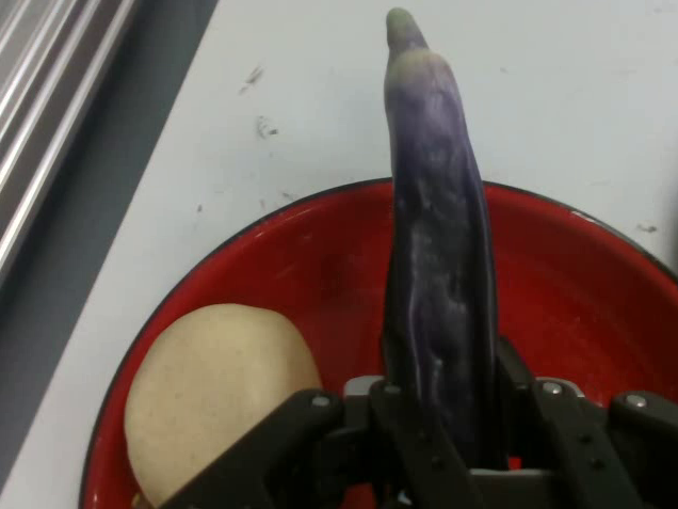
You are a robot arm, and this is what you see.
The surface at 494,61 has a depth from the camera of 33.4 centimetres.
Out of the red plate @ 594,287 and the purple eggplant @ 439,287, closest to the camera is the purple eggplant.
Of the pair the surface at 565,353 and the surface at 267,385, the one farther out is the surface at 565,353.
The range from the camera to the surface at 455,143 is 16.6 centimetres.
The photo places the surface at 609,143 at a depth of 30.2 centimetres.
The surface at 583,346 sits 25.7 centimetres from the camera.
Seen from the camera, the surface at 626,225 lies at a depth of 28.4 centimetres.
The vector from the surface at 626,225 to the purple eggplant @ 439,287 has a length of 15.9 centimetres.
